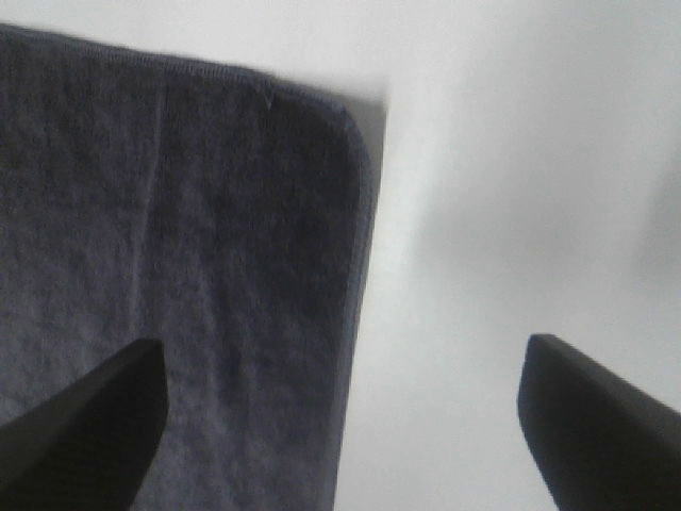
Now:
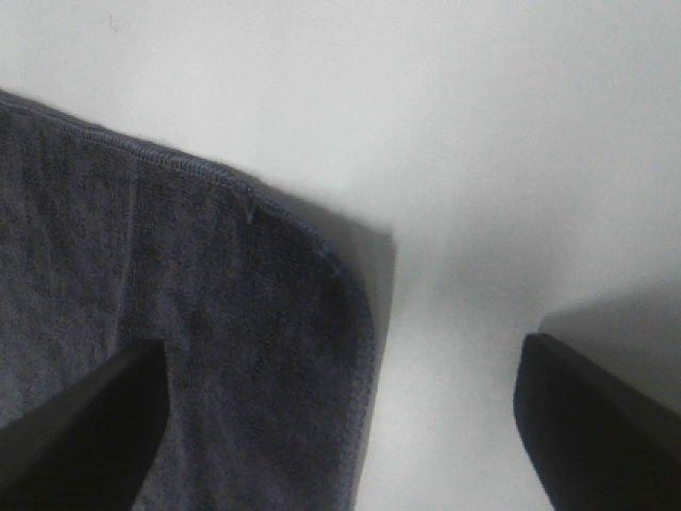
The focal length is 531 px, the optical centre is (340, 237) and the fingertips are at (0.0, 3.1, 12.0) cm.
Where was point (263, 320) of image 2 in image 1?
[280, 189]
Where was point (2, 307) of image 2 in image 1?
[18, 228]
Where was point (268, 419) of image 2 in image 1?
[287, 270]
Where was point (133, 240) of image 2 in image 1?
[161, 139]
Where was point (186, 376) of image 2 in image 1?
[213, 250]
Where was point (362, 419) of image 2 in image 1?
[363, 251]
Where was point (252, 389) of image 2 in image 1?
[272, 248]
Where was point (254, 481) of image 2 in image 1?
[276, 325]
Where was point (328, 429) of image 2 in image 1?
[337, 265]
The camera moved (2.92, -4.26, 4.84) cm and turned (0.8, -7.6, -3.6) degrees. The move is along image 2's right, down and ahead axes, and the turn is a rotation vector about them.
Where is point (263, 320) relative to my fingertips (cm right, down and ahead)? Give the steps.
In image 1: (280, 189)
Lens distortion: small
With the camera's turn undone = (280, 189) rotated by (-0.8, 7.6, 3.6) degrees = (354, 195)
Parallax in y = 195 − 320 = -125 px
Pixels from centre = 195 − 237 = -42 px
Depth = (focal length × move down − pixels from centre × move ahead) ÷ parallax = (531 × (-4.26) − (-42) × 4.84) ÷ (-125) = (-2262.06 − (-203.28)) ÷ (-125) = -2058.78 ÷ (-125) = 16.5 cm
Right of the camera = (x − centre x) × depth ÷ focal length = (263 − 340) × 16.5 ÷ 531 = -2.4 cm
Down from the camera = (y − centre y) × depth ÷ focal length = (320 − 237) × 16.5 ÷ 531 = 2.6 cm
From the fingertips = (right, down, depth) − fingertips = (-2.4, 2.6, 16.5) − (0.0, 3.1, 12.0) = (-2.4, -0.5, 4.5) cm
Between the fingers? no
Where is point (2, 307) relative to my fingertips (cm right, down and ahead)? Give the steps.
In image 1: (18, 228)
Lens distortion: small
With the camera's turn undone = (18, 228) rotated by (-0.8, 7.6, 3.6) degrees = (109, 219)
Parallax in x = 109 − 2 = 107 px
Pixels from centre = 109 − 340 = -231 px
Depth = (focal length × move right − pixels from centre × move ahead) ÷ parallax = (531 × 2.92 − (-231) × 4.84) ÷ 107 = (1550.52 − (-1118.04)) ÷ 107 = 2668.56 ÷ 107 = 24.9 cm
Right of the camera ≈ -15.6 cm
Down from the camera ≈ 3.2 cm
From the fingertips = (right, down, depth) − fingertips = (-15.6, 3.2, 24.9) − (0.0, 3.1, 12.0) = (-15.6, 0.1, 12.9) cm
Between the fingers? no
